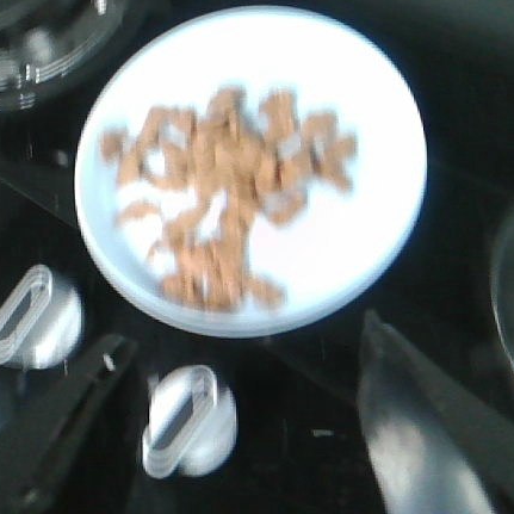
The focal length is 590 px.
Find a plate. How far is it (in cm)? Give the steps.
Location: (336, 248)
Edge pixels: (75, 171), (425, 171)
Span in the image = 425 - 75 = 350 px
Physical span ~ 18.7 cm
Depth = focal length * physical span / span in the image = 590 * 18.7 / 350 = 31.5 cm
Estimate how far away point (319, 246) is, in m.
0.30
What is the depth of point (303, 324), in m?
0.29
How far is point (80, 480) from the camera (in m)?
0.08
